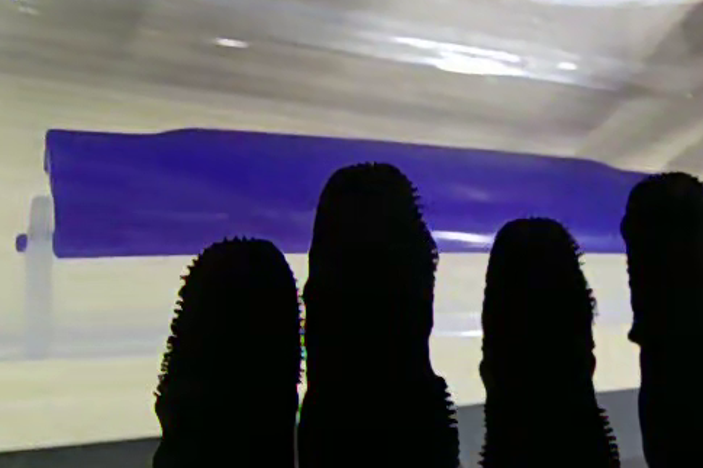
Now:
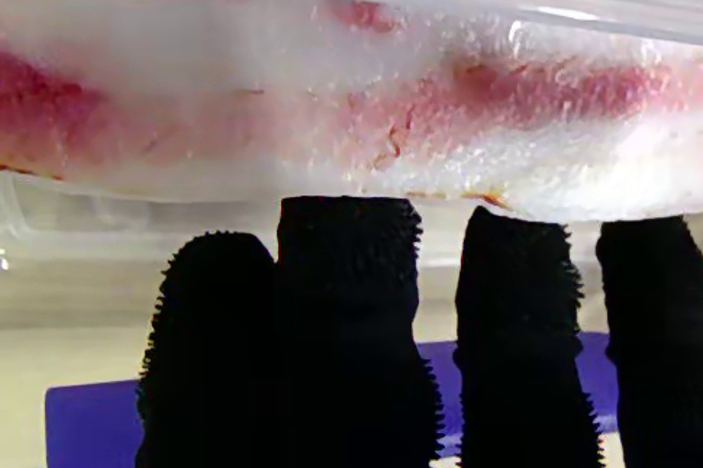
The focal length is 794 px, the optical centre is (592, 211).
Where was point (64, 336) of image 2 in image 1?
[58, 90]
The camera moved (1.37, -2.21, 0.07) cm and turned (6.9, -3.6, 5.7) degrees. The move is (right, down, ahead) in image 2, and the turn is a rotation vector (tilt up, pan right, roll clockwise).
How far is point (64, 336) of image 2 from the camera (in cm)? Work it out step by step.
Same point in image 1: (58, 90)
Lens distortion: small
With the camera's turn undone = (58, 90) rotated by (-6.9, 3.6, -5.7) degrees = (127, 238)
Shift in y = 238 − 336 = -98 px
Pixels from centre = 238 − 211 = 27 px
Depth = (focal length × move down − pixels from centre × move ahead) ÷ shift = (794 × (-2.21) − 27 × 0.07) ÷ (-98) = (-1754.74 − 1.89) ÷ (-98) = -1756.63 ÷ (-98) = 17.9 cm
